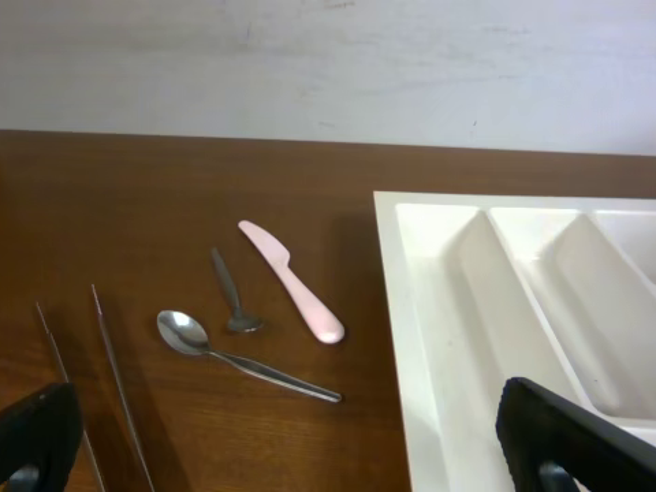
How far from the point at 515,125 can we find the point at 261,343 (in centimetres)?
44.9

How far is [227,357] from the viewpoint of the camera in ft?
1.001

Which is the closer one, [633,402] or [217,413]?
[217,413]

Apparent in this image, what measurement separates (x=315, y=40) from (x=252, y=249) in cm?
29.3

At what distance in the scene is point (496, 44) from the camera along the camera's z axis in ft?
1.745

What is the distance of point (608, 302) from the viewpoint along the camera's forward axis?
331mm

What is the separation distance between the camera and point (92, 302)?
1.125 feet

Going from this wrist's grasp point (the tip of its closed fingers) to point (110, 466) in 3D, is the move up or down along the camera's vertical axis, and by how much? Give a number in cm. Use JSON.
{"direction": "down", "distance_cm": 9.0}

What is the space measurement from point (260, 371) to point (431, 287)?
163mm

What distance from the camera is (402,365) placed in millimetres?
245

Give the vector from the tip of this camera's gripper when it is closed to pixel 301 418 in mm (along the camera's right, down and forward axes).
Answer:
(-8, 72, 176)

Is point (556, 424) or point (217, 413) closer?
point (556, 424)

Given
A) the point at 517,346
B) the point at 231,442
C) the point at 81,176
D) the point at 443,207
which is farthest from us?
the point at 81,176

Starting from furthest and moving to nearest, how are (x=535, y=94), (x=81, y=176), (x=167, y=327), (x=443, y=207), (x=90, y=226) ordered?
(x=535, y=94)
(x=81, y=176)
(x=90, y=226)
(x=443, y=207)
(x=167, y=327)

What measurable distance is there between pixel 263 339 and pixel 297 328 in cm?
2.7

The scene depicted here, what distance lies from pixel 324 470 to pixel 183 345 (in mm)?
133

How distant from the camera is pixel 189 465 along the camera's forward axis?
24.3 cm

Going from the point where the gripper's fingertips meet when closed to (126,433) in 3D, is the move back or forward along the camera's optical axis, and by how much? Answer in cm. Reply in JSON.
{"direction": "forward", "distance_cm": 16.0}

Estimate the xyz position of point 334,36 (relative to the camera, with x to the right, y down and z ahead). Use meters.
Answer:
(0.006, -0.254, 0.539)

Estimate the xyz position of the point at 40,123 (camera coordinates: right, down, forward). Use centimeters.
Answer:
(-43.1, -18.3, 62.8)

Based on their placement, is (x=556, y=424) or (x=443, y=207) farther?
(x=443, y=207)

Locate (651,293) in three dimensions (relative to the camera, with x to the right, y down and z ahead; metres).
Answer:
(0.207, 0.030, 0.300)

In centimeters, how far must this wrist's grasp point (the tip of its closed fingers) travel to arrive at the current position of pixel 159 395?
21.8

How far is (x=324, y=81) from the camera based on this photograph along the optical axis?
56.9 centimetres

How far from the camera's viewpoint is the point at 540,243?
0.403 meters

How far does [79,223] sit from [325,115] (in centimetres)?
33.2

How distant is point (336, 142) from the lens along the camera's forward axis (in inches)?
23.88
